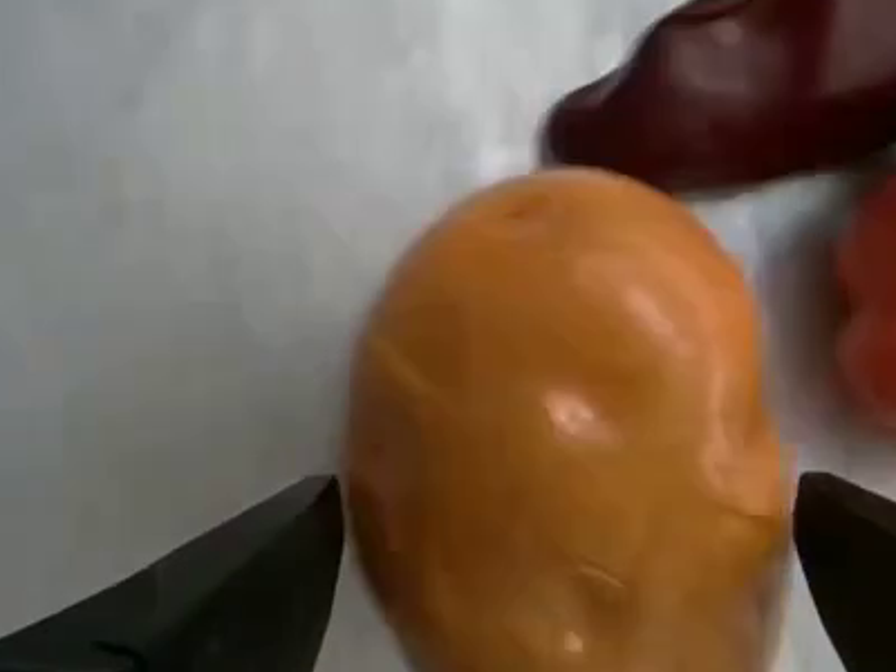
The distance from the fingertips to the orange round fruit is 2.2 cm.
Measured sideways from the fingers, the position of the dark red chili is 4.5 cm right.
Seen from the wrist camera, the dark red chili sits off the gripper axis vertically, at 6.2 cm up.
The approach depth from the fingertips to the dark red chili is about 3.8 cm.
